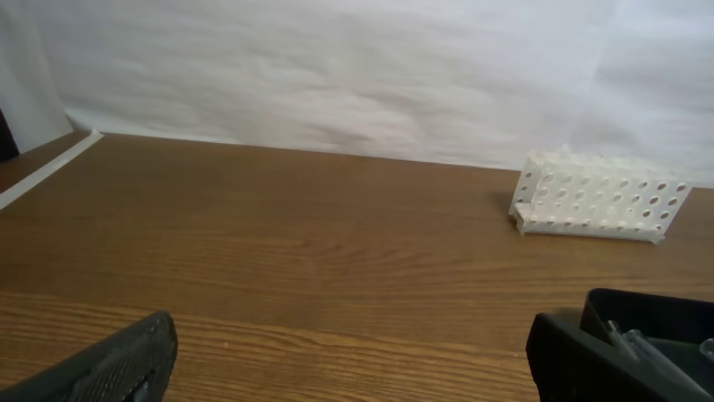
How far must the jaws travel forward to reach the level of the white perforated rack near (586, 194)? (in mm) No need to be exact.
341
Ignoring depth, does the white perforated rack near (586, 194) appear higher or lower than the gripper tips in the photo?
Higher
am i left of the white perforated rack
Yep
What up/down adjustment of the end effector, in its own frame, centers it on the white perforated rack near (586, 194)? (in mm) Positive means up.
-113
